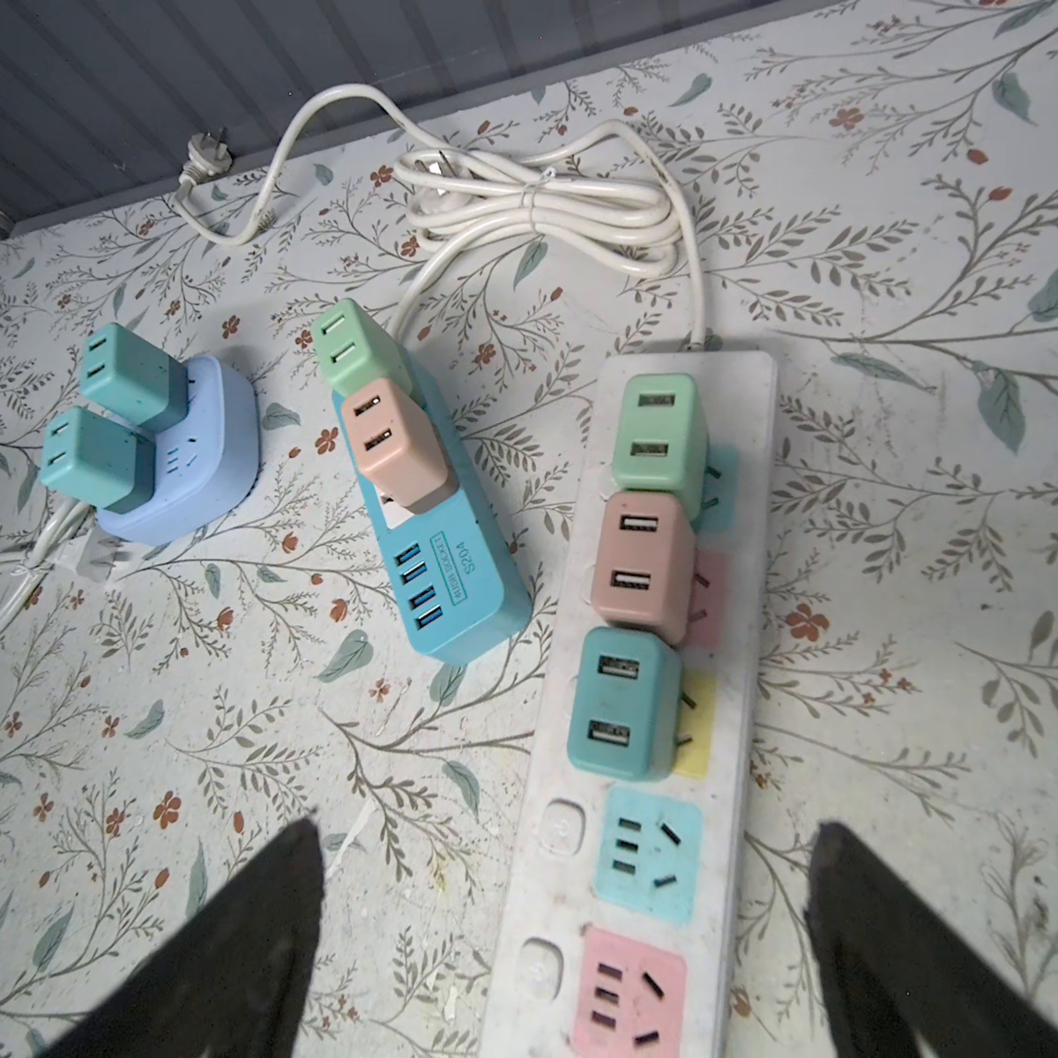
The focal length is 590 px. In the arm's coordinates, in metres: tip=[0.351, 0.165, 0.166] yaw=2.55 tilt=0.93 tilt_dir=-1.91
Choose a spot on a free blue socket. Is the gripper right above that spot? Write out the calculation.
Free blue socket: pixel (648, 856)
Going straight down, the gripper lands at: (677, 822)
Gap right in the image ≈ -0.011 m
Gap up in the image ≈ -0.009 m
Image right, in the arm's axes = (cos(yaw), sin(yaw)) = (cos(2.55), sin(2.55)) = (-0.830, 0.558)
Image up, in the arm's axes = (-sin(yaw), cos(yaw)) = (-0.558, -0.830)
Move = gap right · image right + gap up · image up = -0.011 · (-0.830, 0.558) + (-0.009) · (-0.558, -0.830) = (0.014, 0.001) m
New position = tip + move = (0.351, 0.165) + (0.014, 0.001) = (0.365, 0.166) m
Distance to move = √(0.014² + 0.001²) = 0.014 m
Lined up (within 0.02 m)? 0.014 < 0.02, so yes
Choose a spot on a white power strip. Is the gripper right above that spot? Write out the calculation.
White power strip: pixel (666, 915)
Going straight down, the gripper lands at: (677, 822)
Gap right in the image ≈ -0.006 m
Gap up in the image ≈ -0.026 m
Image right, in the arm's axes = (cos(yaw), sin(yaw)) = (cos(2.55), sin(2.55)) = (-0.830, 0.558)
Image up, in the arm's axes = (-sin(yaw), cos(yaw)) = (-0.558, -0.830)
Move = gap right · image right + gap up · image up = -0.006 · (-0.830, 0.558) + (-0.026) · (-0.558, -0.830) = (0.019, 0.018) m
New position = tip + move = (0.351, 0.165) + (0.019, 0.018) = (0.370, 0.183) m
Distance to move = √(0.019² + 0.018²) = 0.026 m
Lined up (within 0.02 m)? 0.026 ≥ 0.02, so no
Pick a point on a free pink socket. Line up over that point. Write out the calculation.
Free pink socket: pixel (626, 994)
Going straight down, the gripper lands at: (677, 822)
Gap right in the image ≈ -0.021 m
Gap up in the image ≈ -0.046 m
Image right, in the arm's axes = (cos(yaw), sin(yaw)) = (cos(2.55), sin(2.55)) = (-0.830, 0.558)
Image up, in the arm's axes = (-sin(yaw), cos(yaw)) = (-0.558, -0.830)
Move = gap right · image right + gap up · image up = -0.021 · (-0.830, 0.558) + (-0.046) · (-0.558, -0.830) = (0.043, 0.026) m
New position = tip + move = (0.351, 0.165) + (0.043, 0.026) = (0.394, 0.191) m
Distance to move = √(0.043² + 0.026²) = 0.050 m
Lined up before moving (within 0.02 m)? 0.050 ≥ 0.02, so no
